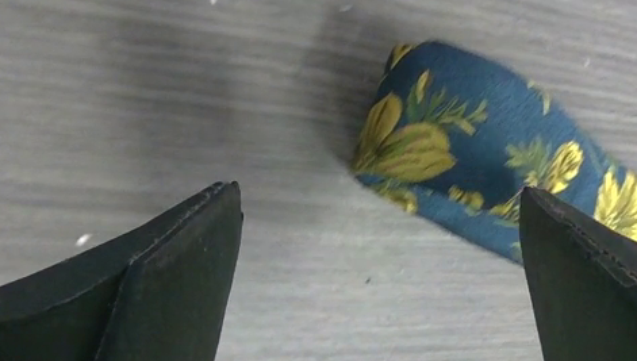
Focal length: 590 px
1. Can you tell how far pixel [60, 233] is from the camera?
6.4 inches
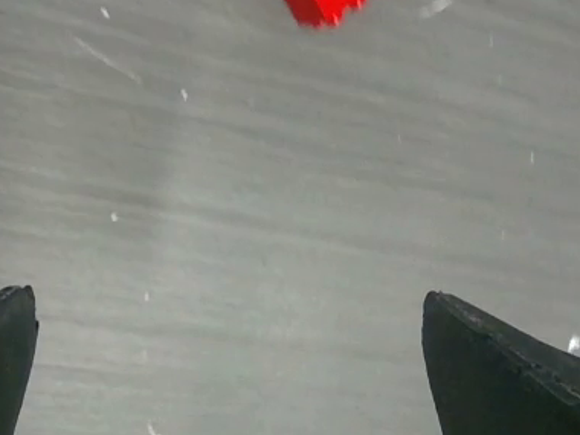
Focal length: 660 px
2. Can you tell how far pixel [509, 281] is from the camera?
16.9 inches
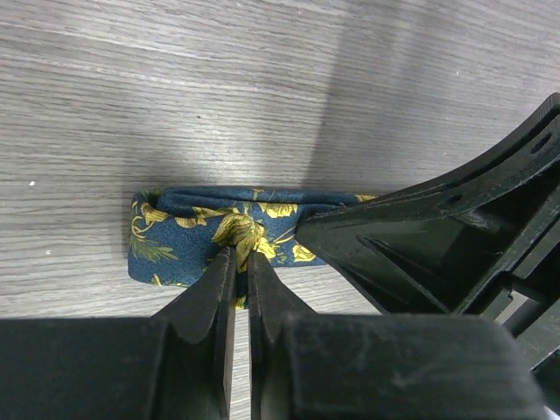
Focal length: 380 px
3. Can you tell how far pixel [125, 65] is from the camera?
5.3 inches
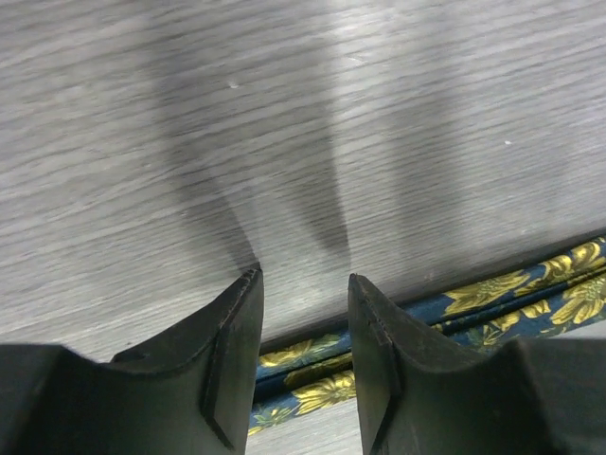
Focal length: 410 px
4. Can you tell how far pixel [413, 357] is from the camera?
2.7 inches
